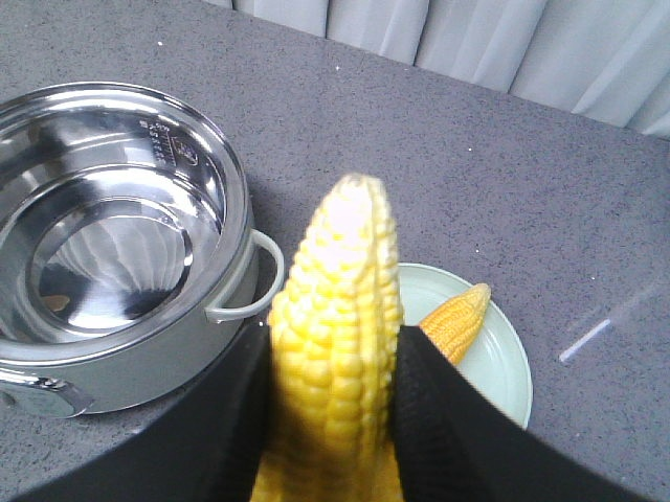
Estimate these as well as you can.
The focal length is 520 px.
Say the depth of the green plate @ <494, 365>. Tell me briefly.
Maybe 444 millimeters.

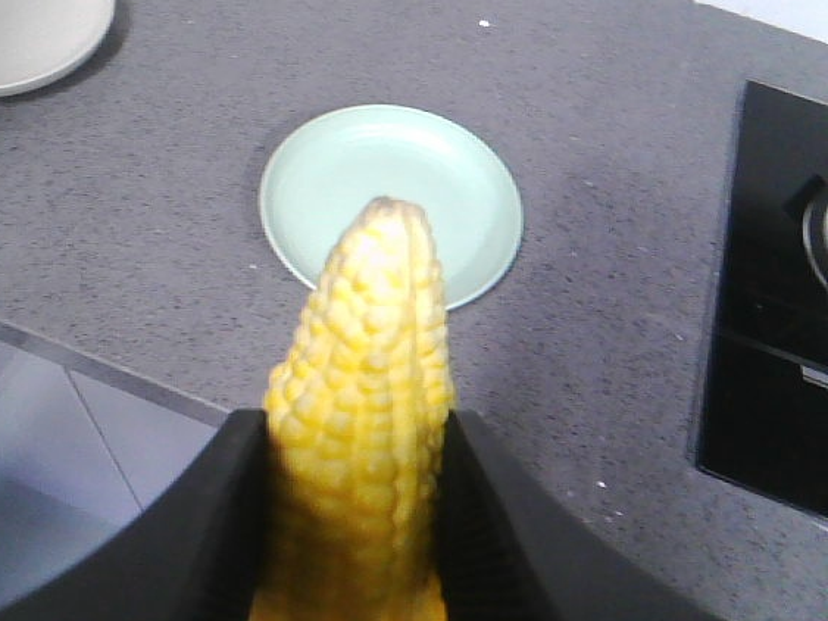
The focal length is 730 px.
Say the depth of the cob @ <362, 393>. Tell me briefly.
Maybe 104 millimeters.

